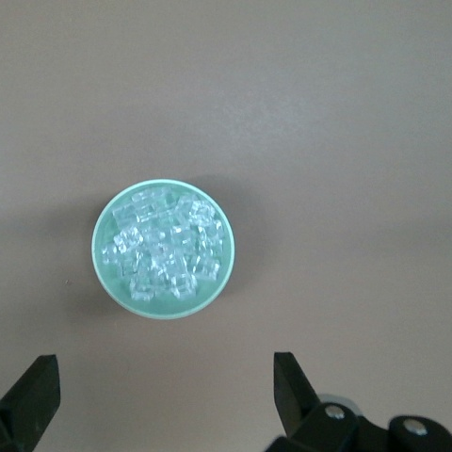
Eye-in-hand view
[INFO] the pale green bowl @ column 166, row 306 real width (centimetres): 13.5
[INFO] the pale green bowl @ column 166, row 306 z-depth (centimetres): 36.5
